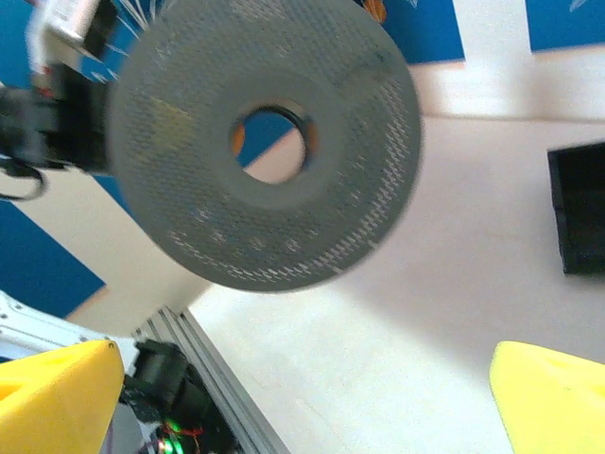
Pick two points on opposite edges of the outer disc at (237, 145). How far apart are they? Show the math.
Real span ≈ 19.2 cm
Edges: (110, 145), (419, 145)
Apparent span = 419 − 110 = 309 px
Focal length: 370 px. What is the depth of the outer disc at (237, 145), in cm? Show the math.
Depth = focal length × real span / apparent span = 370 × 19.2 / 309 = 23.0 cm
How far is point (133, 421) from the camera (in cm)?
61.6
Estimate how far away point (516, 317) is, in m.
0.44
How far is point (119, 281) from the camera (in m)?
0.75
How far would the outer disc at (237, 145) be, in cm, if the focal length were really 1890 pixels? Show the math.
Depth = focal length × real span / apparent span = 1890 × 19.2 / 309 = 117.4 cm
